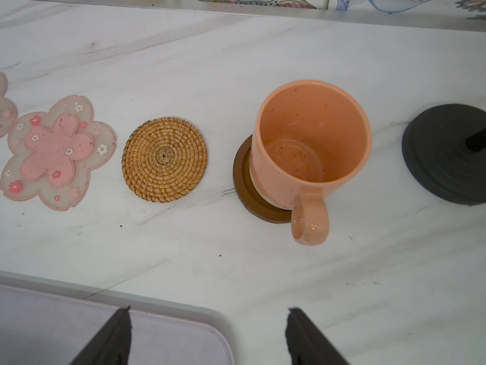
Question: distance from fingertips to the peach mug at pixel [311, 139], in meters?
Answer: 0.227 meters in a straight line.

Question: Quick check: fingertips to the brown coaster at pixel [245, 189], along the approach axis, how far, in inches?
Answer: The brown coaster at pixel [245, 189] is 7.4 inches ahead.

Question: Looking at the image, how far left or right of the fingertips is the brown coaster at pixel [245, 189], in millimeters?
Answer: Best guess: 40 millimeters to the right.

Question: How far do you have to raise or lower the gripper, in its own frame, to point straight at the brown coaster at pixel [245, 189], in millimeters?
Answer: For the arm to point straight at the brown coaster at pixel [245, 189], its up/down shift in the gripper frame is 40 millimeters down.

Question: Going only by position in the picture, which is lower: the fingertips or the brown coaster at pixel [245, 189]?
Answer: In the picture, the fingertips appear lower than the brown coaster at pixel [245, 189].

